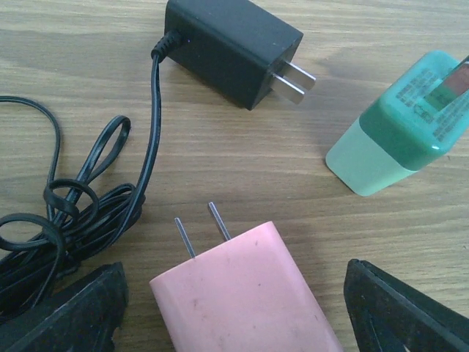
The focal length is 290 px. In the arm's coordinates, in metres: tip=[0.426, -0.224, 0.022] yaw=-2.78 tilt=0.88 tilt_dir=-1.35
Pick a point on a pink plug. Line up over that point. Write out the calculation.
Pink plug: at (239, 297)
Going straight down, the gripper lands at: (235, 282)
Offset right in the image ≈ -0.001 m
Offset up in the image ≈ -0.005 m
Image right, in the arm's axes = (cos(yaw), sin(yaw)) = (cos(-2.78), sin(-2.78)) = (-0.935, -0.354)
Image up, in the arm's axes = (-sin(yaw), cos(yaw)) = (0.354, -0.935)
Move = offset right × image right + offset up × image up = -0.001 × (-0.935, -0.354) + (-0.005) × (0.354, -0.935) = (-0.001, 0.005) m
New position = tip + move = (0.426, -0.224) + (-0.001, 0.005) = (0.425, -0.219) m
Distance to move = √((-0.001)² + 0.005²) = 0.005 m
Lined up before the move (within 0.02 m)? 0.005 < 0.02, so yes
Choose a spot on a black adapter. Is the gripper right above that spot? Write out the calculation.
Black adapter: at (238, 48)
Going straight down, the gripper lands at: (235, 282)
Offset right in the image ≈ -0.002 m
Offset up in the image ≈ 0.081 m
Image right, in the arm's axes = (cos(yaw), sin(yaw)) = (cos(-2.78), sin(-2.78)) = (-0.935, -0.354)
Image up, in the arm's axes = (-sin(yaw), cos(yaw)) = (0.354, -0.935)
Move = offset right × image right + offset up × image up = -0.002 × (-0.935, -0.354) + 0.081 × (0.354, -0.935) = (0.031, -0.075) m
New position = tip + move = (0.426, -0.224) + (0.031, -0.075) = (0.457, -0.299) m
Distance to move = √(0.031² + (-0.075)²) = 0.081 m
Lined up (within 0.02 m)? 0.081 ≥ 0.02, so no
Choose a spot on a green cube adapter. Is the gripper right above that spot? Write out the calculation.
Green cube adapter: at (412, 125)
Going straight down, the gripper lands at: (235, 282)
Offset right in the image ≈ 0.049 m
Offset up in the image ≈ 0.041 m
Image right, in the arm's axes = (cos(yaw), sin(yaw)) = (cos(-2.78), sin(-2.78)) = (-0.935, -0.354)
Image up, in the arm's axes = (-sin(yaw), cos(yaw)) = (0.354, -0.935)
Move = offset right × image right + offset up × image up = 0.049 × (-0.935, -0.354) + 0.041 × (0.354, -0.935) = (-0.031, -0.056) m
New position = tip + move = (0.426, -0.224) + (-0.031, -0.056) = (0.395, -0.280) m
Distance to move = √((-0.031)² + (-0.056)²) = 0.064 m
Lined up (within 0.02 m)? 0.064 ≥ 0.02, so no
